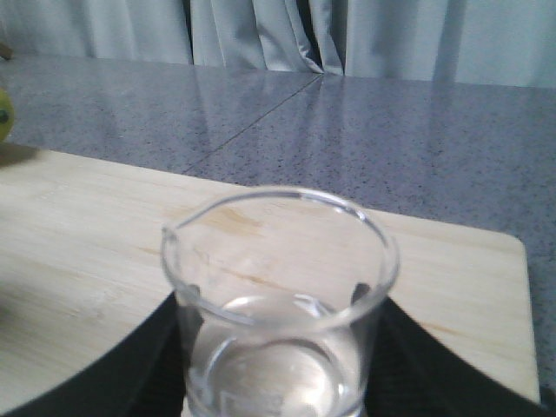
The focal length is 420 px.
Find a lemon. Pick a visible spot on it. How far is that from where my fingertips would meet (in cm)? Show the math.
Where the fingertips would meet: at (283, 314), depth: about 11.7 cm
Lemon: at (6, 109), depth: about 27.7 cm
Forward = object depth - fingertip depth = 27.7 - 11.7 = 16.0 cm
Right of the fingertips: about -17.8 cm
Down from the fingertips: about -9.0 cm
Total distance = sqrt(forward^2 + right^2 + down^2) = sqrt(16.0^2 + (-17.8)^2 + (-9.0)^2) = 25.6 cm
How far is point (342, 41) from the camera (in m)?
0.53
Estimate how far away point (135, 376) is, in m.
0.07
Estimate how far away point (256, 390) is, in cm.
11.3
